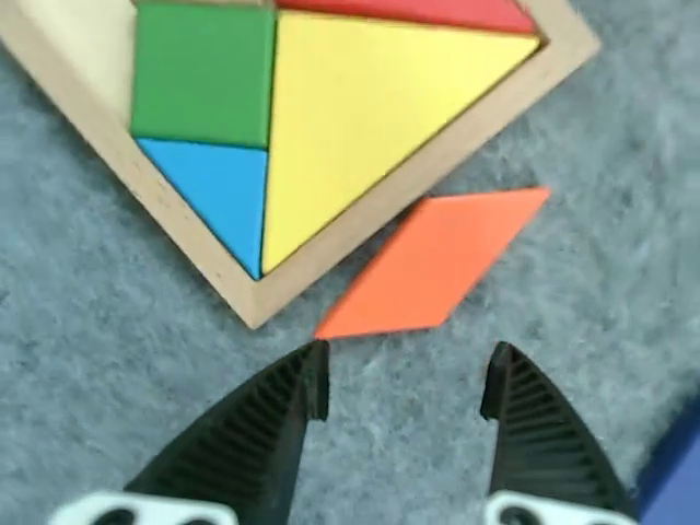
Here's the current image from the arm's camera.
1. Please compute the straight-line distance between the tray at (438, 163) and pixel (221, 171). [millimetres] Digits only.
56
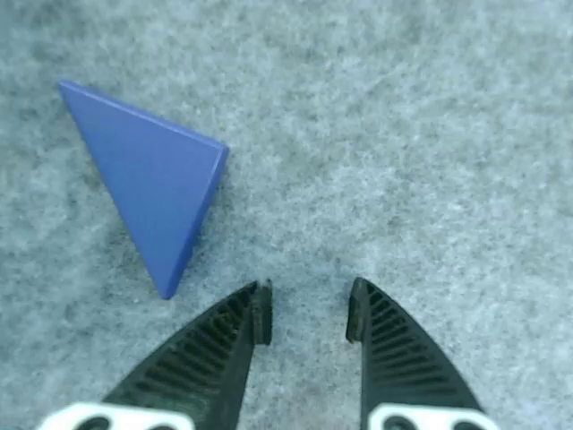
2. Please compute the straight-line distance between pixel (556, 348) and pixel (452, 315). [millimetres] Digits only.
33
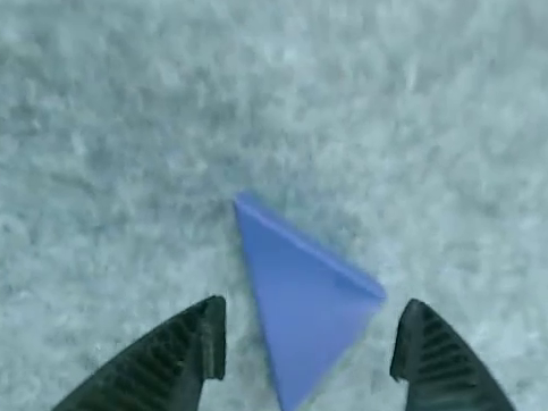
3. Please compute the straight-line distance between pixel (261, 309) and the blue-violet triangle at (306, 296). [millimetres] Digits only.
12
